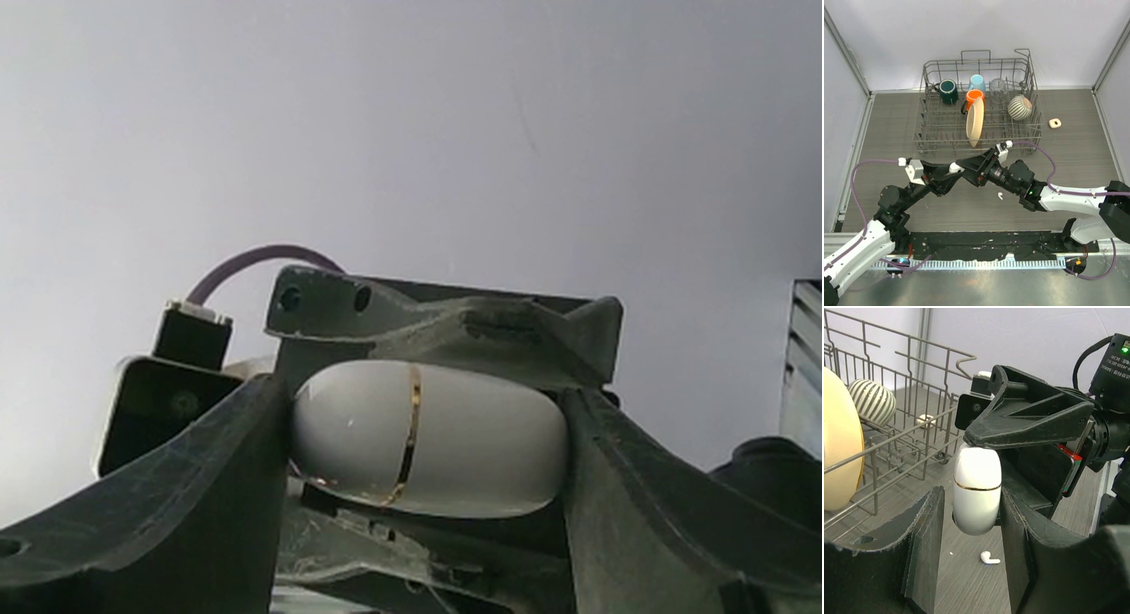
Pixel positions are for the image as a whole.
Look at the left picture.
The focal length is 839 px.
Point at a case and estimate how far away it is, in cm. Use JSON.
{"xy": [428, 442], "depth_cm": 13.0}
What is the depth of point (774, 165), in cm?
64.2
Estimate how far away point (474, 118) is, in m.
0.64
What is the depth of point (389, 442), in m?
0.13
